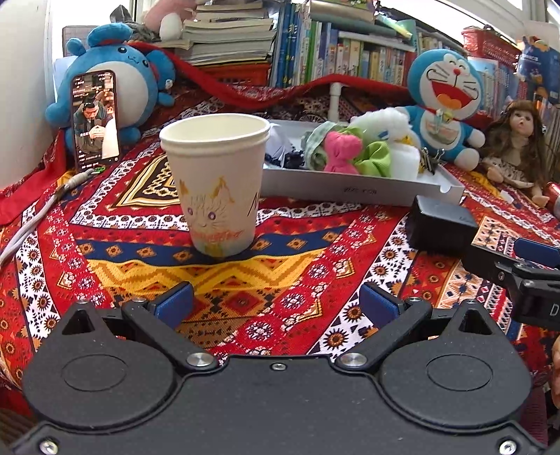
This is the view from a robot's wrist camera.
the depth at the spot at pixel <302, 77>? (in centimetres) 52.3 centimetres
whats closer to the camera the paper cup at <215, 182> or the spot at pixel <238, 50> The paper cup at <215, 182>
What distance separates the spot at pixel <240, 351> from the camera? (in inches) 5.3 inches
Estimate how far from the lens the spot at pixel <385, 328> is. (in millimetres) 73 millimetres
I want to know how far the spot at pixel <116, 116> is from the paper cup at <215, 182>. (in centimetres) 31.2 centimetres
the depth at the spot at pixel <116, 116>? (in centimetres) 33.2 centimetres
